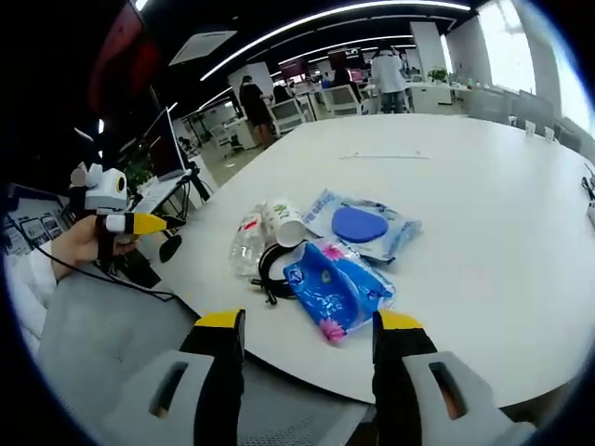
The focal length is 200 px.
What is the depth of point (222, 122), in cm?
468.5
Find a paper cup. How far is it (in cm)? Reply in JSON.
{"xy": [282, 218], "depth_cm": 31.5}
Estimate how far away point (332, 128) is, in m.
0.895
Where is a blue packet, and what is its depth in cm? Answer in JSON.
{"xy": [339, 290], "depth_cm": 23.8}
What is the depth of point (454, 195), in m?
0.324
